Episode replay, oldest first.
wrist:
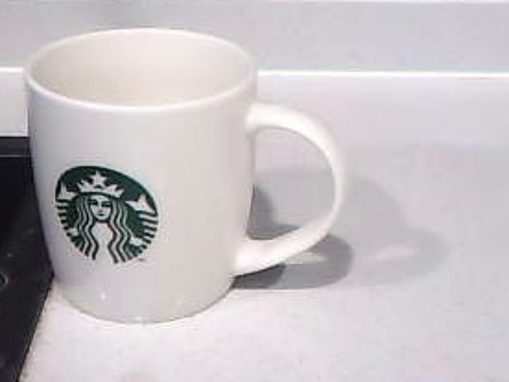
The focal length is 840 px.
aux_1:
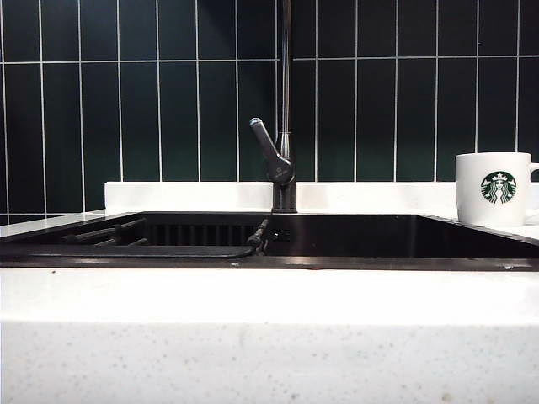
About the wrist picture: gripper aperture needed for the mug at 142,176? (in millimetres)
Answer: That'd be about 110 mm.
